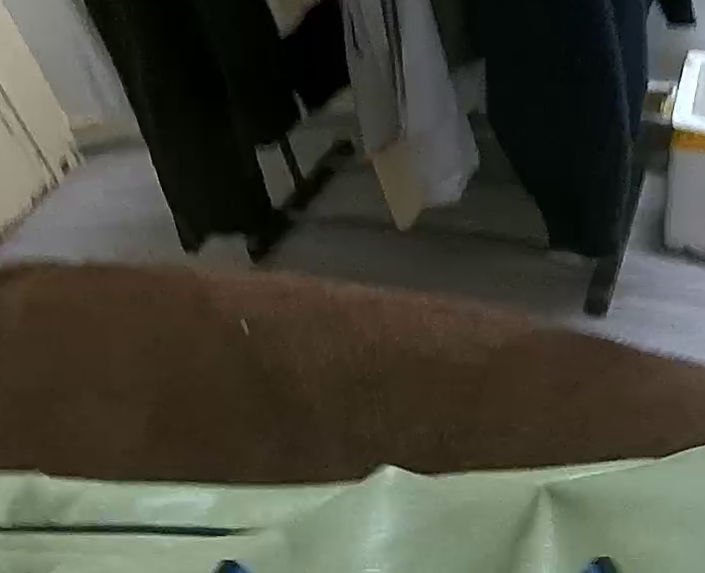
Measured from the camera, the farther of the spot at (54, 214) and the spot at (703, 174) is the spot at (54, 214).
Measured from the camera, the farther of the spot at (365, 25) and the spot at (354, 95) is the spot at (354, 95).
Measured from the camera, the farther of the spot at (626, 558) and the spot at (66, 50) is the spot at (66, 50).
